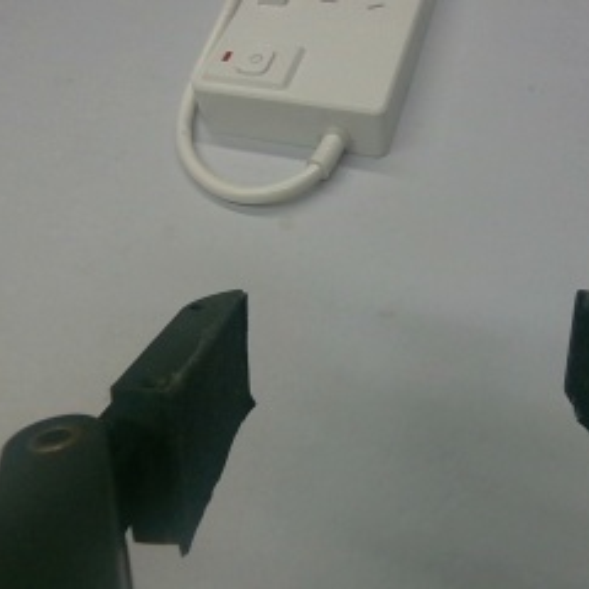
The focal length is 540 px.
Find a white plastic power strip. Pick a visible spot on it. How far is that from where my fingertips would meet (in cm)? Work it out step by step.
Where the fingertips would meet: at (402, 325), depth ≈ 11.2 cm
White plastic power strip: at (305, 67), depth ≈ 22.9 cm
Ahead = object depth - fingertip depth = 22.9 - 11.2 = 11.7 cm
Right of the fingertips ≈ -3.2 cm
Down from the fingertips ≈ -10.4 cm
Straight-line distance = sqrt(ahead^2 + right^2 + down^2) = sqrt(11.7^2 + (-3.2)^2 + (-10.4)^2) = 16.0 cm
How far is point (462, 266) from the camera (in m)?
0.203
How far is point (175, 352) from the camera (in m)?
0.077
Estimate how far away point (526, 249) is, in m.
0.206
